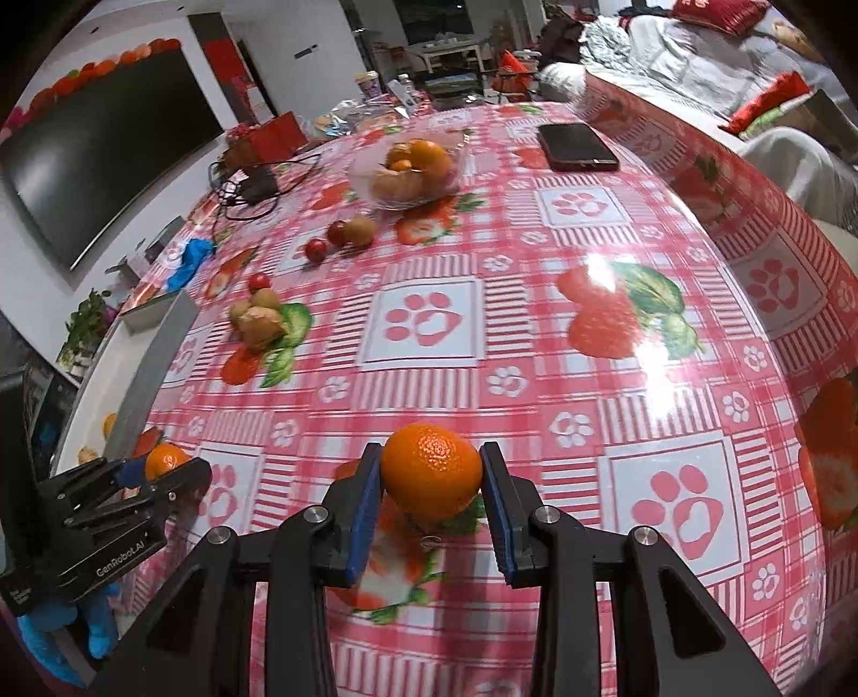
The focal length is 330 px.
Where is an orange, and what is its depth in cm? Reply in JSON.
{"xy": [430, 468], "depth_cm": 9.7}
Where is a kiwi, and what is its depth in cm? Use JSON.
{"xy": [263, 298], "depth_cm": 23.0}
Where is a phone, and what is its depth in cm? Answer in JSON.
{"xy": [573, 146], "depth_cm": 29.2}
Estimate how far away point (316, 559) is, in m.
0.06
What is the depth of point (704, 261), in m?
0.17
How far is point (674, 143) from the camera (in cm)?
21.9
